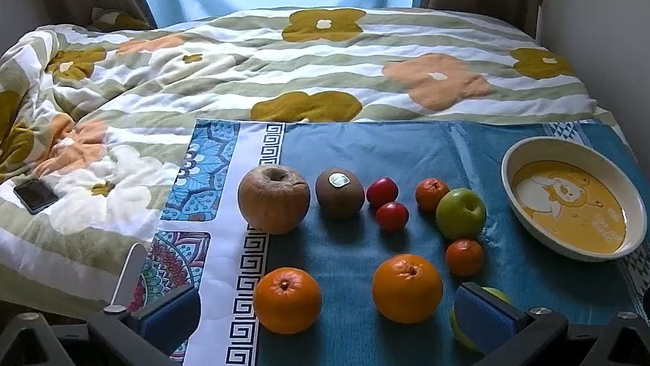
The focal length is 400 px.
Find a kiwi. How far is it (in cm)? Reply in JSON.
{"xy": [338, 187], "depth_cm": 40.4}
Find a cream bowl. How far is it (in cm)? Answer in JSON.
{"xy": [527, 151], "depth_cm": 46.2}
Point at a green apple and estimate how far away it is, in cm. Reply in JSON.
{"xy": [460, 216], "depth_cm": 36.6}
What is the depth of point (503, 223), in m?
0.40
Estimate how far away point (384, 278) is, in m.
0.32
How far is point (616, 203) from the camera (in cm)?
41.3
